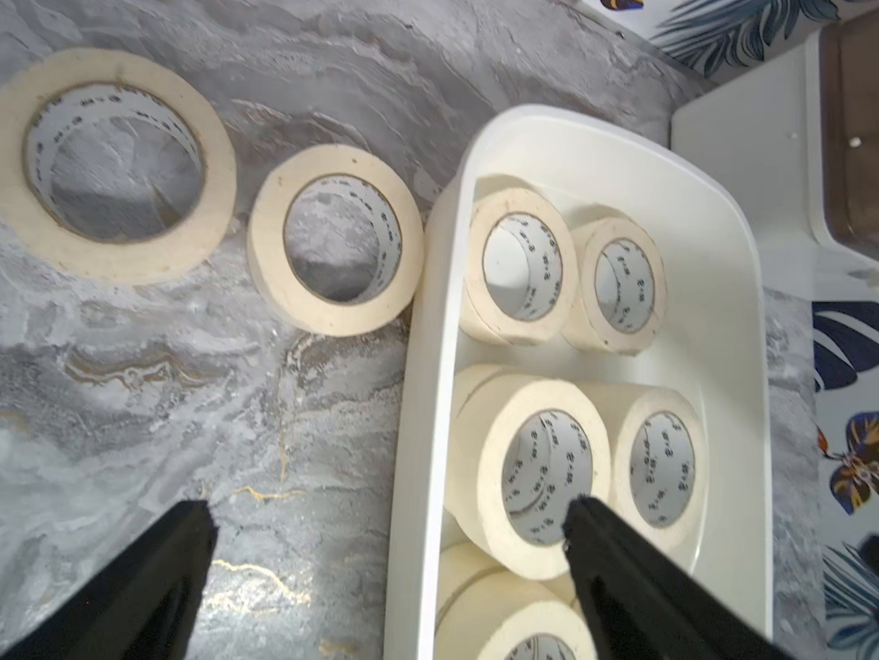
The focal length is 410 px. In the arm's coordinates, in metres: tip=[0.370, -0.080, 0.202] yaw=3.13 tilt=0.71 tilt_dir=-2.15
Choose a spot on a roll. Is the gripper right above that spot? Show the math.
Roll: pixel (335, 171)
Where the gripper would land: (268, 411)
Gap right in the picture: about 0.031 m
Gap up in the picture: about 0.144 m
Picture right, in the arm's axes = (cos(yaw), sin(yaw)) = (cos(3.13), sin(3.13)) = (-1.000, 0.012)
Picture up, in the arm's axes = (-sin(yaw), cos(yaw)) = (-0.012, -1.000)
Move = gap right * picture right + gap up * picture up = 0.031 * (-1.000, 0.012) + 0.144 * (-0.012, -1.000) = (-0.033, -0.144) m
Target = tip + move = (0.370, -0.080) + (-0.033, -0.144) = (0.337, -0.224) m
Distance to move = sqrt((-0.033)^2 + (-0.144)^2) = 0.148 m
Lined up (within 0.02 m)? 0.148 >= 0.02, so no
